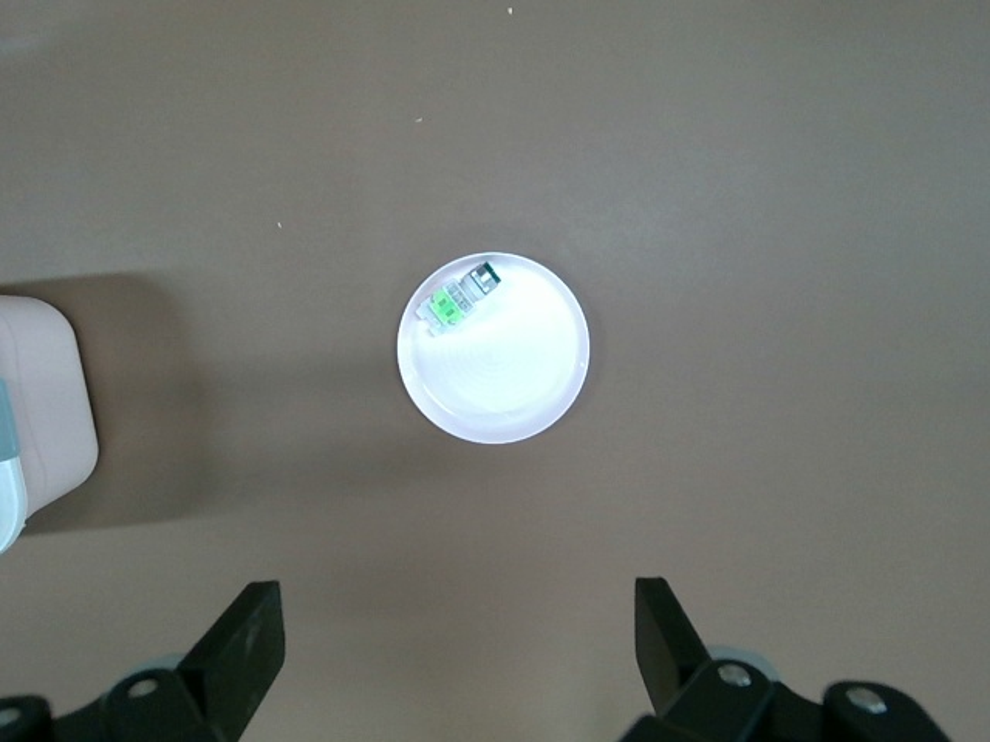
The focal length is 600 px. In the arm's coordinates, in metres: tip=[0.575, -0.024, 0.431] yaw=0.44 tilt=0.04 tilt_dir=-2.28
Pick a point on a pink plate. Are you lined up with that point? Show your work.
Pink plate: at (511, 385)
Where the gripper would land: (500, 375)
Gap right in the image ≈ 0.011 m
Gap up in the image ≈ -0.010 m
Image right, in the arm's axes = (cos(yaw), sin(yaw)) = (cos(0.44), sin(0.44)) = (0.905, 0.426)
Image up, in the arm's axes = (-sin(yaw), cos(yaw)) = (-0.426, 0.905)
Move = gap right * image right + gap up * image up = 0.011 * (0.905, 0.426) + (-0.010) * (-0.426, 0.905) = (0.014, -0.004) m
Goal = tip + move = (0.575, -0.024) + (0.014, -0.004) = (0.589, -0.028) m
Distance to move = sqrt(0.014^2 + (-0.004)^2) = 0.015 m
Lined up (within 0.02 m)? 0.015 < 0.02, so yes
